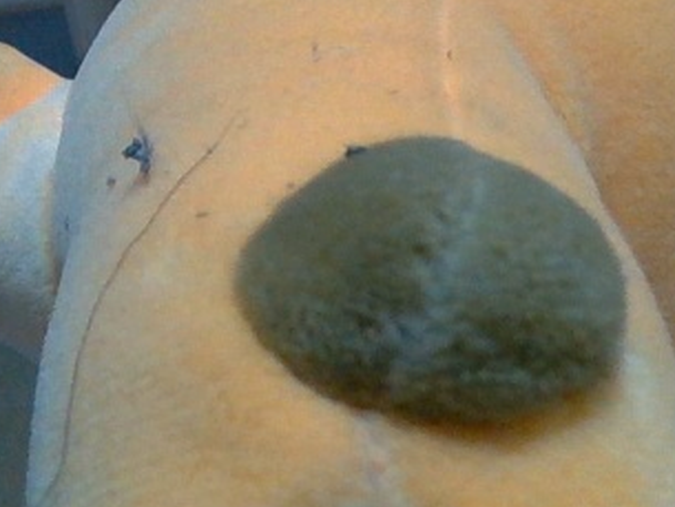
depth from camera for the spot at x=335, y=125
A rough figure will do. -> 7 cm
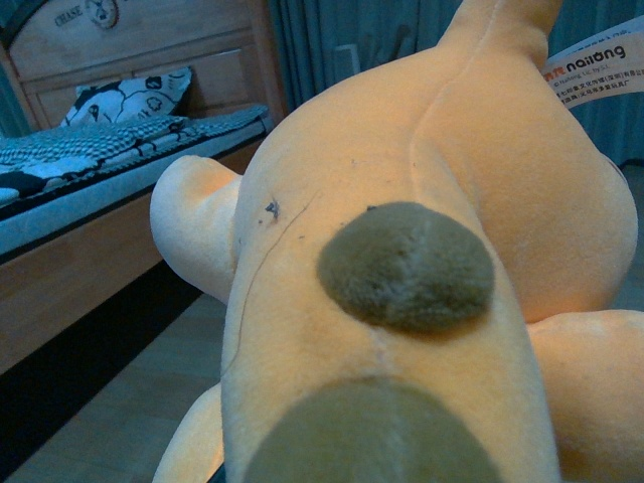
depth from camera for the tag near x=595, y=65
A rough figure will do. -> 13 cm
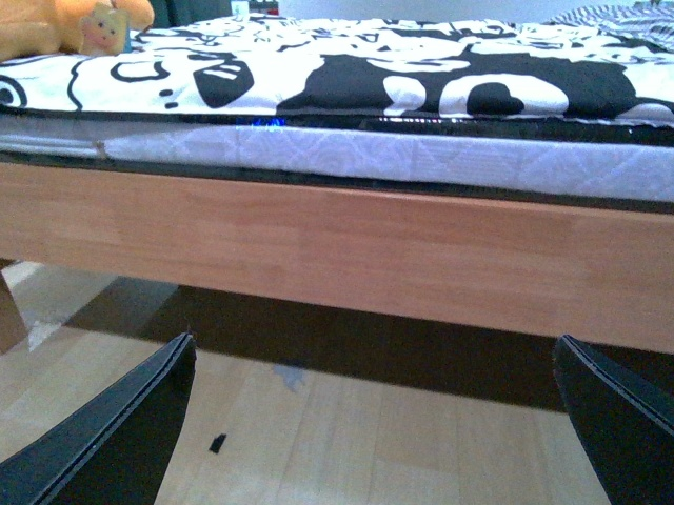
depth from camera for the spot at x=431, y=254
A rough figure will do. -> 48 cm
